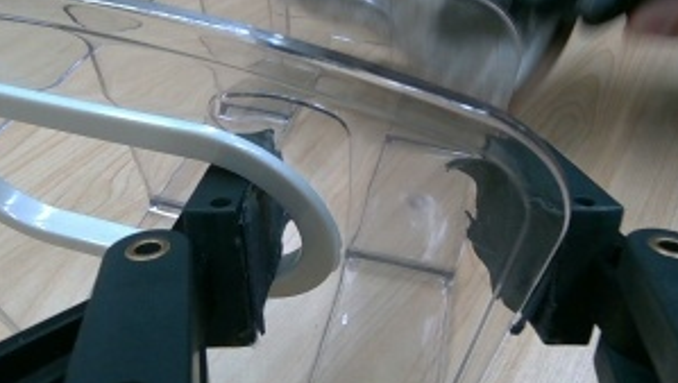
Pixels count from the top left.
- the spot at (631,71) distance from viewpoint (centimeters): 32.1
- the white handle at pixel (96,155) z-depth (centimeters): 26.0
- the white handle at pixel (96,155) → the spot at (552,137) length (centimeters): 24.8
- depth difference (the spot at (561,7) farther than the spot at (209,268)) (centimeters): 12.4
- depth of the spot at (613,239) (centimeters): 7.7
